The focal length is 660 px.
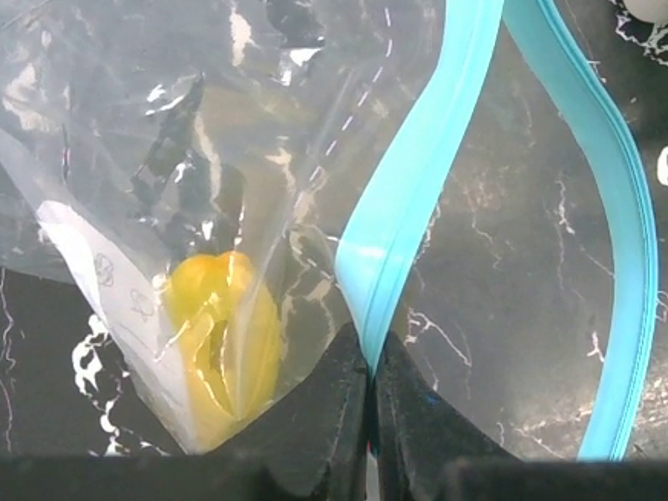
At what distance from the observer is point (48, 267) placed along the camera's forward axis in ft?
1.190

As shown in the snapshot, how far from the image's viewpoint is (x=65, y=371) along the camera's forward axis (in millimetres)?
365

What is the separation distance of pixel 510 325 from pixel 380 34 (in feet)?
0.536

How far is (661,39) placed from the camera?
321mm

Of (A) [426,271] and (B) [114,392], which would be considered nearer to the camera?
(A) [426,271]

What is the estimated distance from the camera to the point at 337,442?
8.4cm

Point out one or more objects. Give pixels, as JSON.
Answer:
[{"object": "clear zip-top bag", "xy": [172, 92]}]

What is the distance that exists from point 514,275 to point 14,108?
269mm

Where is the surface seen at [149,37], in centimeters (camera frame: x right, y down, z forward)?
(-9.5, -11.0, 35.2)

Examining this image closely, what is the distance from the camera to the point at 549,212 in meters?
0.325

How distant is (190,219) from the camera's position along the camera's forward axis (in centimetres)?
34.7

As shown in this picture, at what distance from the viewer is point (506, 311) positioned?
0.326m

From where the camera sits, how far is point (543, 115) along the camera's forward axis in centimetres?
32.9

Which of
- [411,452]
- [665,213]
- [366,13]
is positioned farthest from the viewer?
[366,13]

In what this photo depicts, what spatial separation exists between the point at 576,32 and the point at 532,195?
0.086m

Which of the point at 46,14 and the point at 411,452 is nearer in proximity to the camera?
the point at 411,452

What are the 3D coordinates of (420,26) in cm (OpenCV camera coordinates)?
(4.5, -11.5, 34.0)

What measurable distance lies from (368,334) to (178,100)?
0.841ft
